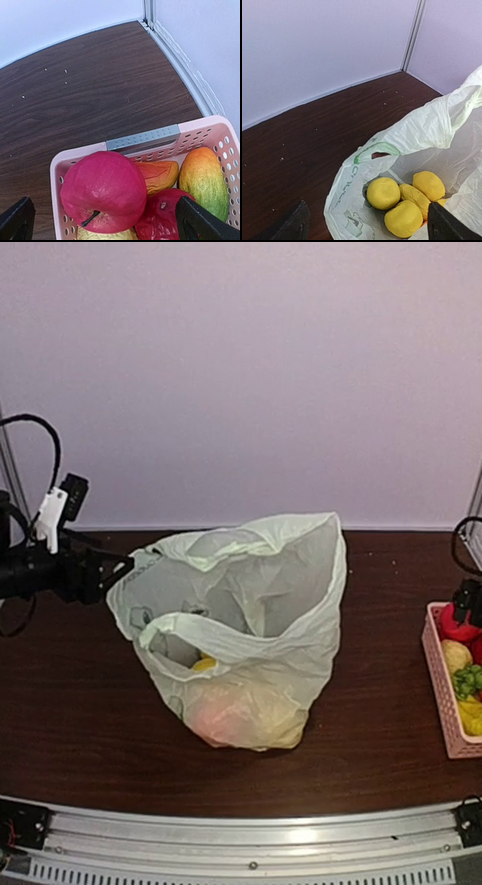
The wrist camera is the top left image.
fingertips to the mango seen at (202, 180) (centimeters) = 12
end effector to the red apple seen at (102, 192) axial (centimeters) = 2
